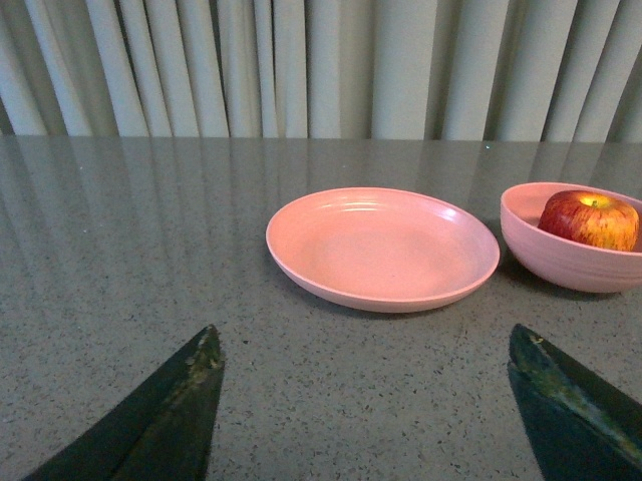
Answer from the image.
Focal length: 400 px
Q: What is the depth value of the bowl at pixel column 563, row 266 in millimetres? Answer in JSON.
A: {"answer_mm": 290}
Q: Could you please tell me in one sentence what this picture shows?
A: A pink plate and a pink bowl holding a red and yellow apple sit on a gray speckled table, with the dark tips of a gripper in the foreground.
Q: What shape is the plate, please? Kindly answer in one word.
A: Round
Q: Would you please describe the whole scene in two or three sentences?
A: An empty pink plate rests on a gray speckled tabletop, and to its right is a pink bowl with a red and yellow apple inside. Pale vertical curtains or blinds hang behind the table. Two dark gripper fingers reach in from the bottom corners of the view.
Q: From this vantage point, how far off is the plate at pixel column 381, row 246 in millimetres? Answer in JSON.
A: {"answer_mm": 372}
Q: is pixel column 411, row 19 nearer to camera compared to pixel column 238, row 359
Answer in JSON.
A: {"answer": false}
